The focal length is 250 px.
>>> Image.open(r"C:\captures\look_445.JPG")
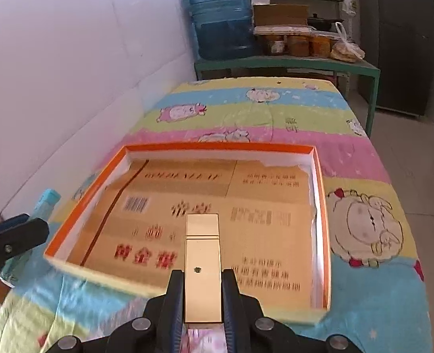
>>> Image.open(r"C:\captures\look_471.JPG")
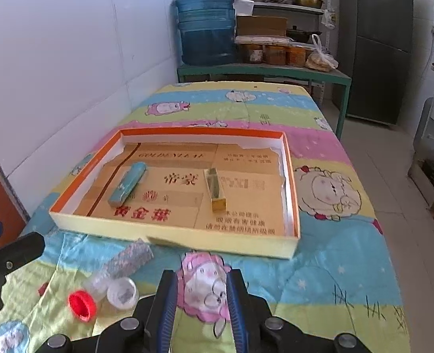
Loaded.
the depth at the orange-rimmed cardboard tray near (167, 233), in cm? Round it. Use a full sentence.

The range from the camera to the orange-rimmed cardboard tray near (167, 233) is 24 centimeters.

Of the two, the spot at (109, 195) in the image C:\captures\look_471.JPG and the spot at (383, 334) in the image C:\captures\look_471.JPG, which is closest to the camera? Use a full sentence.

Of the spot at (109, 195) in the image C:\captures\look_471.JPG and the spot at (383, 334) in the image C:\captures\look_471.JPG, the one in front from the camera's view is the spot at (383, 334) in the image C:\captures\look_471.JPG.

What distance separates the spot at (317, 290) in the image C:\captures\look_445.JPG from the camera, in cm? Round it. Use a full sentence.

Relative to the camera, the spot at (317, 290) in the image C:\captures\look_445.JPG sits at a depth of 19 centimeters.

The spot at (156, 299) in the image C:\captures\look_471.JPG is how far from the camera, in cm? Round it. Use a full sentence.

Looking through the camera, the spot at (156, 299) in the image C:\captures\look_471.JPG is about 9 centimeters away.

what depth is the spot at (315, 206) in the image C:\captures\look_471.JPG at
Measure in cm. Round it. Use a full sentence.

Along the camera's viewing axis, the spot at (315, 206) in the image C:\captures\look_471.JPG is 30 centimeters out.

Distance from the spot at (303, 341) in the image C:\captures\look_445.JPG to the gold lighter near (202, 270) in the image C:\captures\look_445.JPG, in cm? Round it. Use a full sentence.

Measured in 3D, the distance from the gold lighter near (202, 270) in the image C:\captures\look_445.JPG to the spot at (303, 341) in the image C:\captures\look_445.JPG is 6 centimeters.

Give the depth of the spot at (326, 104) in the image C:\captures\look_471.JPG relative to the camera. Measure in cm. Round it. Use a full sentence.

Looking through the camera, the spot at (326, 104) in the image C:\captures\look_471.JPG is about 218 centimeters away.

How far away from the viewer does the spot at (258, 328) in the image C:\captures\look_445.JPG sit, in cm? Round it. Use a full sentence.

The camera sees the spot at (258, 328) in the image C:\captures\look_445.JPG at a depth of 7 centimeters.

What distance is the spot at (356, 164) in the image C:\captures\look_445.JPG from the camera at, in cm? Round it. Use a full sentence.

From where the picture was taken, the spot at (356, 164) in the image C:\captures\look_445.JPG is about 33 centimeters away.

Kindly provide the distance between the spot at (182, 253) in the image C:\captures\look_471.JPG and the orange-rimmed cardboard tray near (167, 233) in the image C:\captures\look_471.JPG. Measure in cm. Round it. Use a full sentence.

The Euclidean distance from the spot at (182, 253) in the image C:\captures\look_471.JPG to the orange-rimmed cardboard tray near (167, 233) in the image C:\captures\look_471.JPG measures 3 centimeters.

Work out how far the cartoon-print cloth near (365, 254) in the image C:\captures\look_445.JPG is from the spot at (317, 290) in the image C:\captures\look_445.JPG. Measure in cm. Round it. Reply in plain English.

Straight-line distance, the cartoon-print cloth near (365, 254) in the image C:\captures\look_445.JPG to the spot at (317, 290) in the image C:\captures\look_445.JPG: 7 centimeters.

